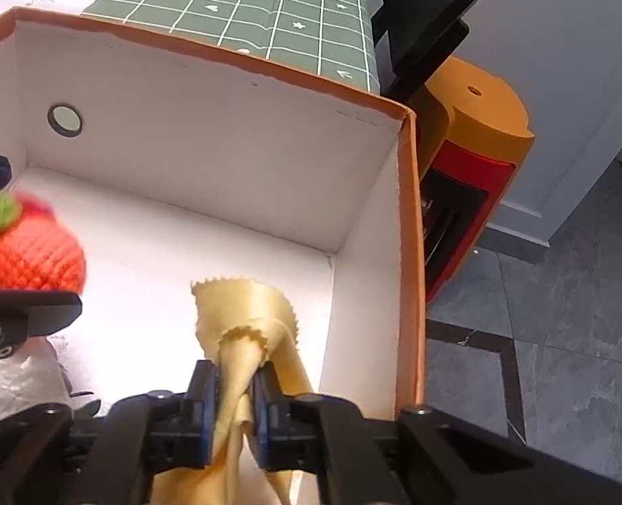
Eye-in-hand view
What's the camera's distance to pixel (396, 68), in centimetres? ~54.9 centimetres
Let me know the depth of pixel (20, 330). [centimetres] ~11.9 centimetres
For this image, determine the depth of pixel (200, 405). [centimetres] ~9.8 centimetres
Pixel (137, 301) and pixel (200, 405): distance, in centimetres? ~16.8 centimetres
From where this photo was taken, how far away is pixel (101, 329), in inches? ~9.3 inches
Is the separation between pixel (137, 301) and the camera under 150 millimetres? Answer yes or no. no
